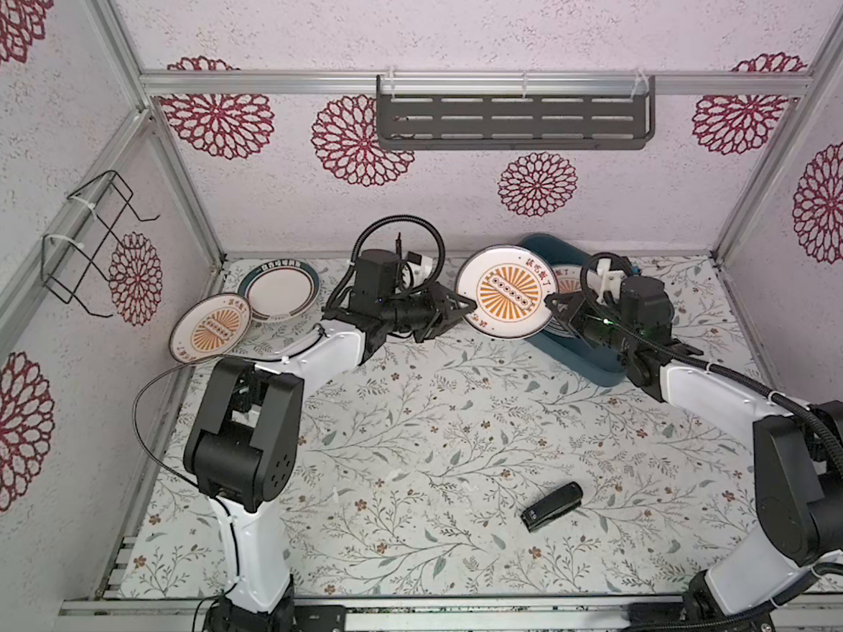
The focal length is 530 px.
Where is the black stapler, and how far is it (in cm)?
(569, 498), 84.8 cm
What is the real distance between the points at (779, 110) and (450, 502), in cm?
95.0
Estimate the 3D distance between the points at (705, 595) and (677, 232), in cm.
82.6
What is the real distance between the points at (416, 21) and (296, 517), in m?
0.84
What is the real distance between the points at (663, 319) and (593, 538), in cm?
37.2
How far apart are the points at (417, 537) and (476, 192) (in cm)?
70.2
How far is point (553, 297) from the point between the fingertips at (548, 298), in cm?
1.6
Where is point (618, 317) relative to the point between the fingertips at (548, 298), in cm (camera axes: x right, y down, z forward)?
7.0, 2.9, -15.7
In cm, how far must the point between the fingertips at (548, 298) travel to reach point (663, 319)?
23.0
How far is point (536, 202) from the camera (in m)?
1.20
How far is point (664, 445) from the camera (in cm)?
94.6
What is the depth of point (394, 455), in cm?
93.5
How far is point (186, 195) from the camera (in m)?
1.12
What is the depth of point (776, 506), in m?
0.49
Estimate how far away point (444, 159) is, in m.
1.10
